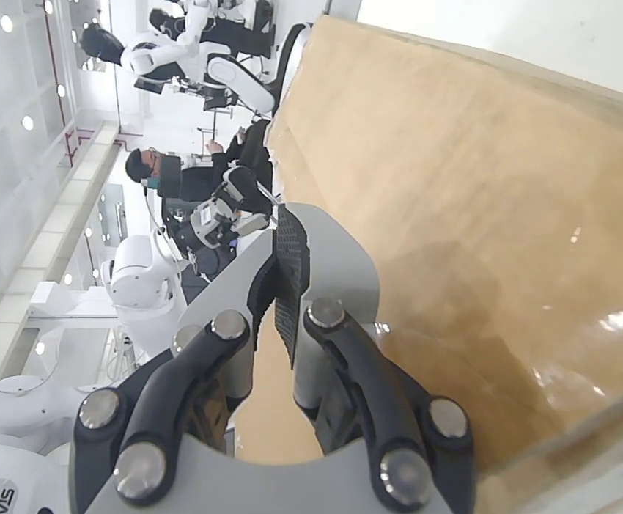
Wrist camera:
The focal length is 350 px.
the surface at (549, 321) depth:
8.3 cm
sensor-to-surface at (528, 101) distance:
8.8 cm
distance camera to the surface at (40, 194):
567.9 cm
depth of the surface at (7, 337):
450.1 cm
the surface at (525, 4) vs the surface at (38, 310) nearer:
the surface at (525, 4)
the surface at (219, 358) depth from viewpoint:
7.9 cm
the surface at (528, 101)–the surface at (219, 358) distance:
9.8 cm
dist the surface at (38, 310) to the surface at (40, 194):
218.1 cm
